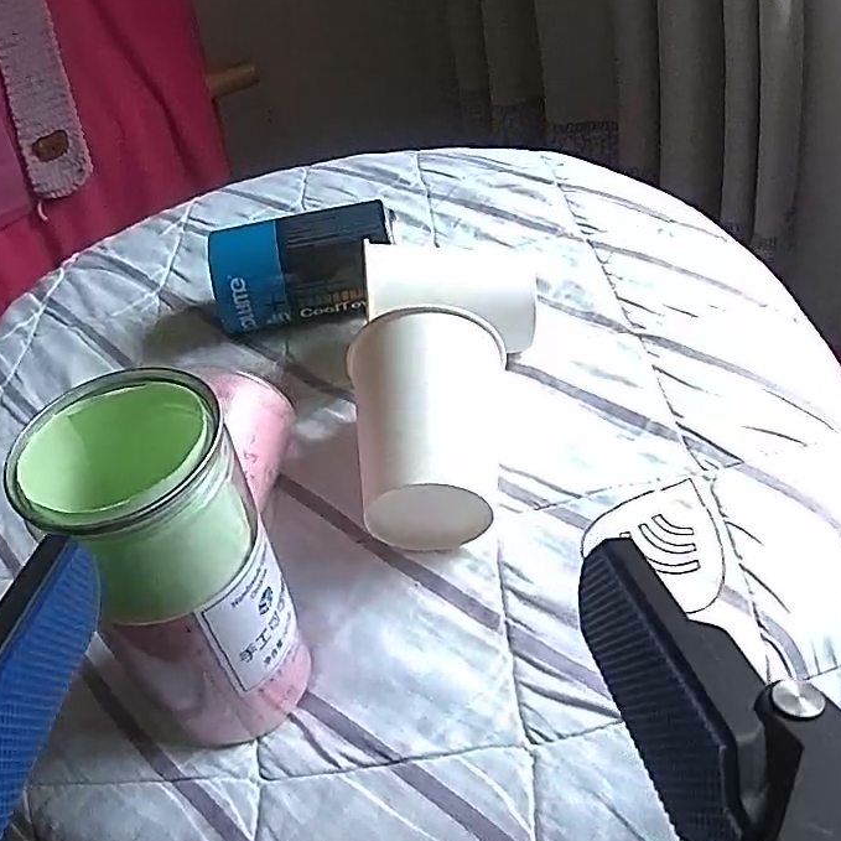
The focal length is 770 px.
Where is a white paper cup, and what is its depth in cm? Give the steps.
Pixel: (427, 370)
Edges: (426, 306), (426, 550)
Apparent size = 550 - 306 = 244 px
Real size ≈ 10.3 cm
Distance = focal length · real size / apparent size = 770 · 10.3 / 244 = 32.5 cm
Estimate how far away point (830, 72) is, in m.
0.718
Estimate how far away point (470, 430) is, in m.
0.299
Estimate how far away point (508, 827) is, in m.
0.215
